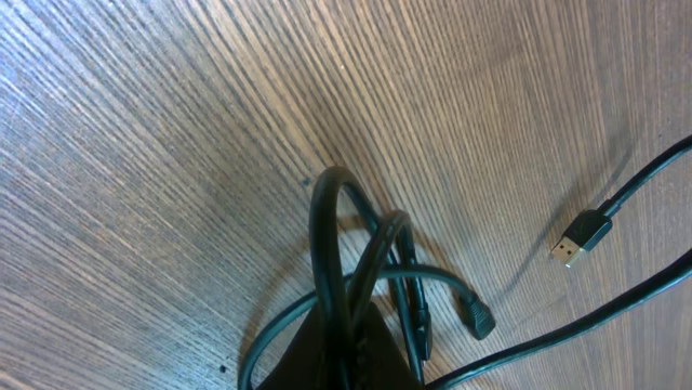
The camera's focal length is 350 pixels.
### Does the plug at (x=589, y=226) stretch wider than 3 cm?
No.

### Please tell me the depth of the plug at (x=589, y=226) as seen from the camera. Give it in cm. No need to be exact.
19

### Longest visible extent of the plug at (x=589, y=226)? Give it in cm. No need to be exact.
3

